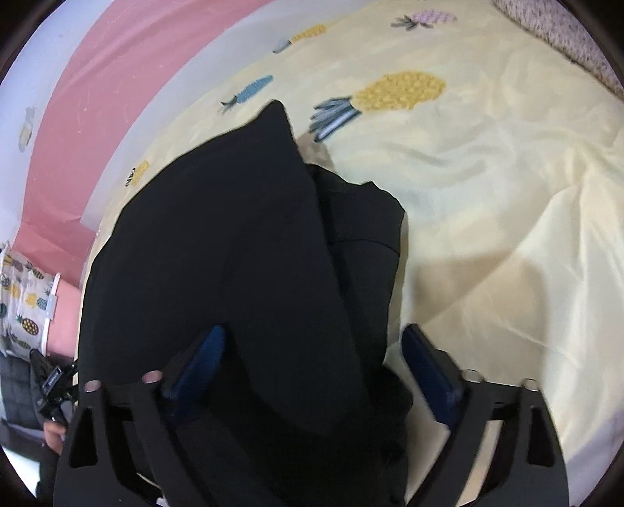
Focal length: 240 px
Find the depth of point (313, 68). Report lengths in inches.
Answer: About 13.9 in from the camera.
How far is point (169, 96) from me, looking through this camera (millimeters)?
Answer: About 568 mm.
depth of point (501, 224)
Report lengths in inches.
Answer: The depth is 4.2 in.
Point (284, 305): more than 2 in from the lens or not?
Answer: yes
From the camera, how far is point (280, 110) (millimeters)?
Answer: 180 mm or so.
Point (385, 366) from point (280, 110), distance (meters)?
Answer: ~0.210 m
